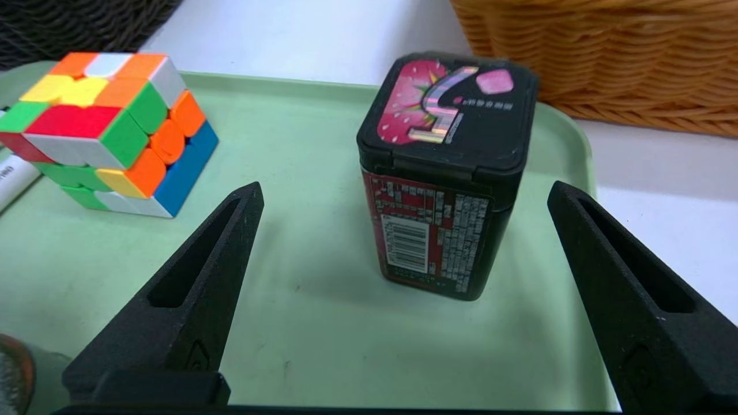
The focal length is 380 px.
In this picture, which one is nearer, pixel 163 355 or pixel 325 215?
pixel 163 355

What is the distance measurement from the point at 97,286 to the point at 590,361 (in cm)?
21.3

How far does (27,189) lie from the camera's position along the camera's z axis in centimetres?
21.7

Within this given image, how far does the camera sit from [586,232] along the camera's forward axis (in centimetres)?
10.3

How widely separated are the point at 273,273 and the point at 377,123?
99 millimetres

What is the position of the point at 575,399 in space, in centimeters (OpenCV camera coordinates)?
(7.1, 6.5, 12.9)

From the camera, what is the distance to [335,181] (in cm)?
20.2

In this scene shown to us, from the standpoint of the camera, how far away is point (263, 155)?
21.9 cm

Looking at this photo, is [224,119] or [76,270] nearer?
[76,270]

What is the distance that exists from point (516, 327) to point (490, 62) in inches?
3.89

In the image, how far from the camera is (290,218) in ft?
0.623

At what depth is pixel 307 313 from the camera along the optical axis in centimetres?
15.8

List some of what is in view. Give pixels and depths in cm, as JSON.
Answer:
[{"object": "dark container", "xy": [447, 173], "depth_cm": 9.5}, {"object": "green tray", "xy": [299, 323], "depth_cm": 15.6}]

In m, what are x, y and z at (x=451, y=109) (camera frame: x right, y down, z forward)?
(0.022, -0.028, 0.102)

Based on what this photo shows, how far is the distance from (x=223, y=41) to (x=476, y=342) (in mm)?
297

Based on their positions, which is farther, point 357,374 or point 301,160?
point 301,160

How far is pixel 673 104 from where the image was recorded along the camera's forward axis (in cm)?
18.8

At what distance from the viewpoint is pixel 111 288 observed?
17.4 cm
